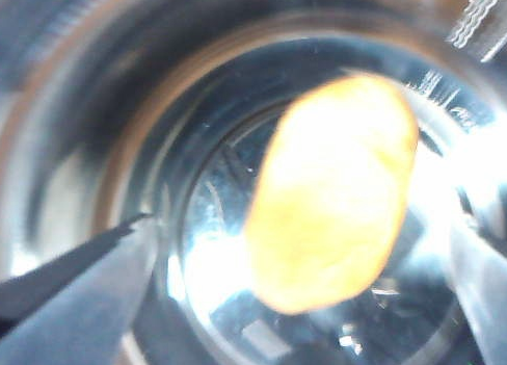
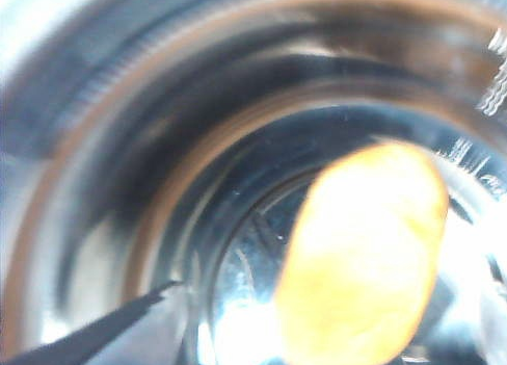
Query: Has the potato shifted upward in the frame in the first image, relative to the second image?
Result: yes
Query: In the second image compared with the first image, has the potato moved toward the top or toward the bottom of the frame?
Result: toward the bottom
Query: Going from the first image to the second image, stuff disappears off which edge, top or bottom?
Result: bottom
